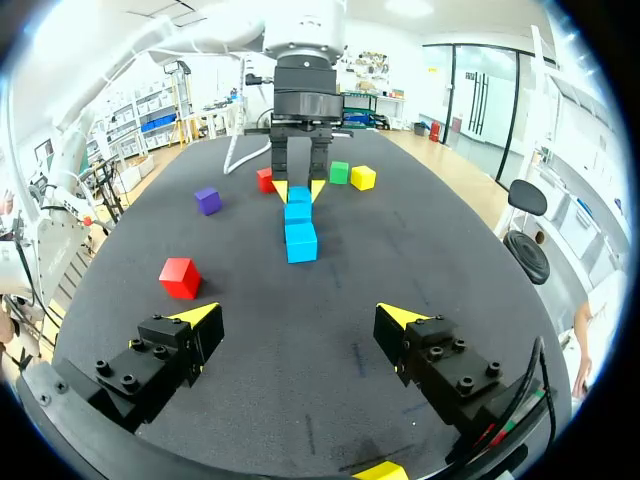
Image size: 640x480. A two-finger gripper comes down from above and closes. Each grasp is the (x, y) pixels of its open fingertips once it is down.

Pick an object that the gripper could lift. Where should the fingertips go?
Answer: [[155, 295], [215, 276]]

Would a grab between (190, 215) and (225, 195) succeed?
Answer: Yes

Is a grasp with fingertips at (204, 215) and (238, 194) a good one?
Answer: No

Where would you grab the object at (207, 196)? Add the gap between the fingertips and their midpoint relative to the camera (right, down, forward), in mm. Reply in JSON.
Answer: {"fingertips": [[190, 217], [225, 194]], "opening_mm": 73, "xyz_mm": [-150, -42, 300]}

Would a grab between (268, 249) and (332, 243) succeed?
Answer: Yes

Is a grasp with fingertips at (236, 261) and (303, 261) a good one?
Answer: No

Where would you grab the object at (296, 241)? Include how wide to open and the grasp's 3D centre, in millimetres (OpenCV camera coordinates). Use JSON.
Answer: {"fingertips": [[277, 250], [324, 245]], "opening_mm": 52, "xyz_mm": [-6, 17, 230]}

